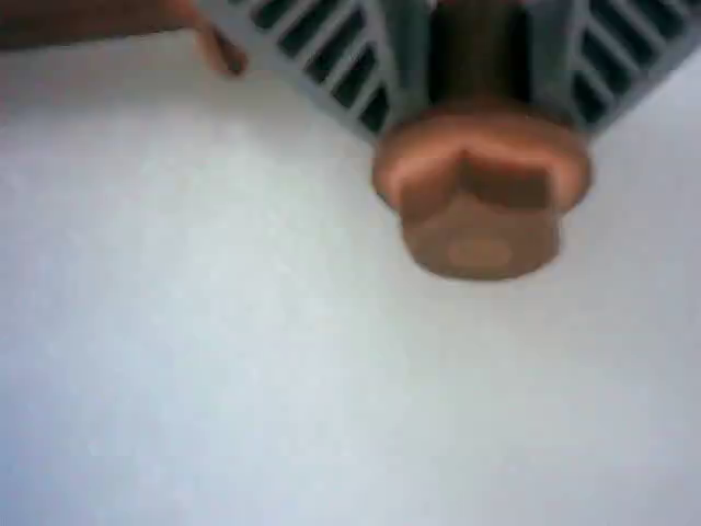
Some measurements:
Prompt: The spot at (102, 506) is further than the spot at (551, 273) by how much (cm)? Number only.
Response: 3.6

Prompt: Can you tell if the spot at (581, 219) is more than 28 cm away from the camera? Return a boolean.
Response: false

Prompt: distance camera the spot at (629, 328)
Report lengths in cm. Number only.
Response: 12.7

